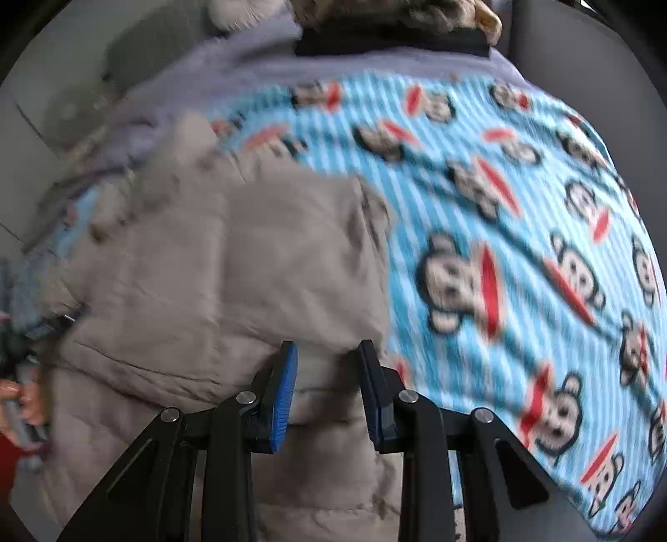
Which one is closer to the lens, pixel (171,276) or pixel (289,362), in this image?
Pixel (289,362).
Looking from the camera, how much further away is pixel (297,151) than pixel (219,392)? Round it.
Around 0.11 meters.
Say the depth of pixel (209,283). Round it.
Around 0.15 meters.
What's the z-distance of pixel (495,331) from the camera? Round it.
Around 0.15 meters.
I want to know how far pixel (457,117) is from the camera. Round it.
Around 0.23 meters.
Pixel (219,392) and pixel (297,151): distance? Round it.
Around 0.23 meters.
